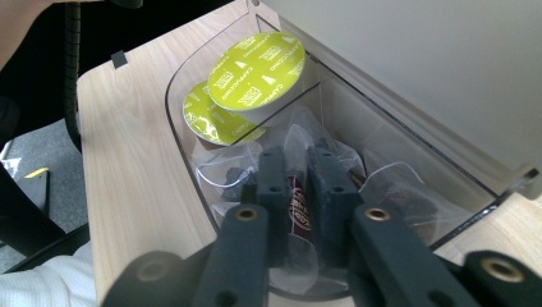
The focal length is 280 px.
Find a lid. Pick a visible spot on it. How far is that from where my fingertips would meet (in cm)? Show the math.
Where the fingertips would meet: pixel (292, 169), depth ≈ 11.2 cm
Lid: pixel (256, 70), depth ≈ 13.9 cm
Forward = object depth - fingertip depth = 13.9 - 11.2 = 2.7 cm
Right of the fingertips ≈ -1.6 cm
Down from the fingertips ≈ -4.8 cm
Straight-line distance = sqrt(forward^2 + right^2 + down^2) = sqrt(2.7^2 + (-1.6)^2 + (-4.8)^2) = 5.7 cm
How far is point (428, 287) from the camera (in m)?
0.047
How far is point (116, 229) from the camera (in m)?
0.239
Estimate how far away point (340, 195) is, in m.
0.073
